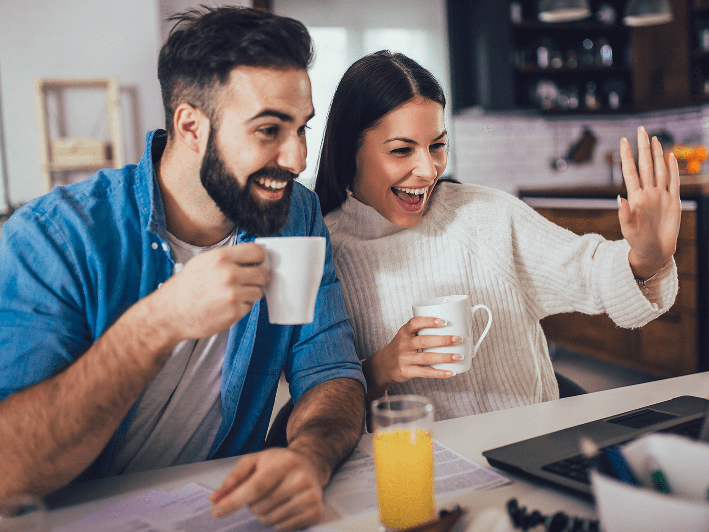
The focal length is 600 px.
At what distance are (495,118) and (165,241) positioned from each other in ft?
14.0

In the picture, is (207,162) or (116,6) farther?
(116,6)

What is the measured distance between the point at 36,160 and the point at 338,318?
127 inches

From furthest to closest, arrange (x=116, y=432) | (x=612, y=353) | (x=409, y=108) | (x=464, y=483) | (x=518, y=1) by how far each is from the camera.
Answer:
(x=518, y=1) → (x=612, y=353) → (x=409, y=108) → (x=116, y=432) → (x=464, y=483)

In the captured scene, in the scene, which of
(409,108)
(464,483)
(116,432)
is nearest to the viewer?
(464,483)

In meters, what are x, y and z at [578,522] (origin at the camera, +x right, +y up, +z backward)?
(0.22, -0.26, -0.60)

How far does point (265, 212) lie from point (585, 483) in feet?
2.09

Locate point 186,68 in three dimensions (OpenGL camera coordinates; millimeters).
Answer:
(-287, 339, -1023)

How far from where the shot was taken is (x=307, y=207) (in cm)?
129

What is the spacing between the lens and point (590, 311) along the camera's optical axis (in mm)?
1387

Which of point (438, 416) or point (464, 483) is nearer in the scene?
point (464, 483)

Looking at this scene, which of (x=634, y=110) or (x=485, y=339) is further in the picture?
(x=634, y=110)

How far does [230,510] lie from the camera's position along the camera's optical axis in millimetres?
655

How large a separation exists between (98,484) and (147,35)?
139 inches

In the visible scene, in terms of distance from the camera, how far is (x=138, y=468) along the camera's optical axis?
3.59ft

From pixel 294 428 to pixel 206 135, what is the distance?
20.3 inches

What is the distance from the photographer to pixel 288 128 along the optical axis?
994 mm

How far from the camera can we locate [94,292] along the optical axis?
0.97 metres

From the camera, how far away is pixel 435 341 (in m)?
1.03

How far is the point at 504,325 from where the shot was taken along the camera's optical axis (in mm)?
1392

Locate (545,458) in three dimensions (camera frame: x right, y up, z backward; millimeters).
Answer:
(245, -248, -771)

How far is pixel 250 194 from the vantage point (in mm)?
1006

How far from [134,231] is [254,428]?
445mm
